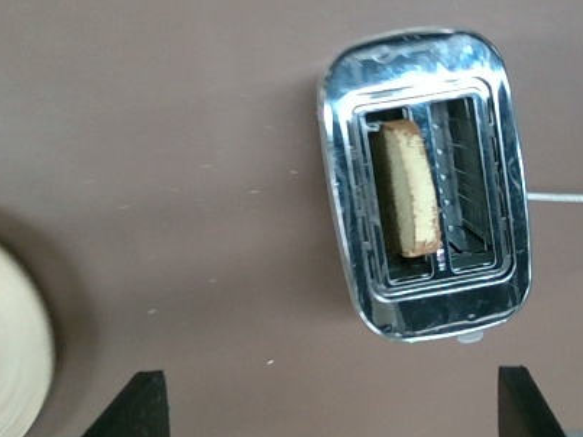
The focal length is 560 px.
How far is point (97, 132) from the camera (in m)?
0.59
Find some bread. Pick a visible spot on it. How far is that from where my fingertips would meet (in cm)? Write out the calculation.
Where the fingertips would meet: pixel (334, 378), depth ≈ 16.4 cm
Bread: pixel (417, 230), depth ≈ 40.1 cm
Forward = object depth − fingertip depth = 40.1 − 16.4 = 23.7 cm
Right of the fingertips ≈ 4.4 cm
Down from the fingertips ≈ -2.0 cm
Total distance = √(forward² + right² + down²) = √(23.7² + 4.4² + (-2.0)²) = 24.2 cm
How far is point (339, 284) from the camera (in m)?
0.63
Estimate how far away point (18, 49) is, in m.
0.57
